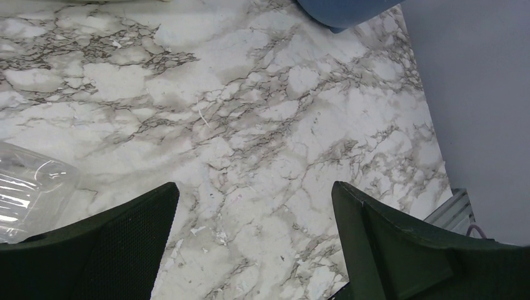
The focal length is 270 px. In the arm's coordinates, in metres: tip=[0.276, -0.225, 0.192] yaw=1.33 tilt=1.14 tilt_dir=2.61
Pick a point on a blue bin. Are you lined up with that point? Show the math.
Blue bin: pixel (339, 14)
Spot straight below the gripper: (173, 195)
Error right in the image: about 0.222 m
Error up in the image: about 0.281 m
Image right, in the arm's axes = (cos(yaw), sin(yaw)) = (cos(1.33), sin(1.33)) = (0.238, 0.971)
Image up, in the arm's axes = (-sin(yaw), cos(yaw)) = (-0.971, 0.238)
Move = error right * image right + error up * image up = 0.222 * (0.238, 0.971) + 0.281 * (-0.971, 0.238) = (-0.220, 0.282) m
New position = tip + move = (0.276, -0.225) + (-0.220, 0.282) = (0.056, 0.057) m
Length of the move = sqrt((-0.220)^2 + 0.282^2) = 0.358 m
Lined up (within 0.02 m)? 0.358 >= 0.02, so no
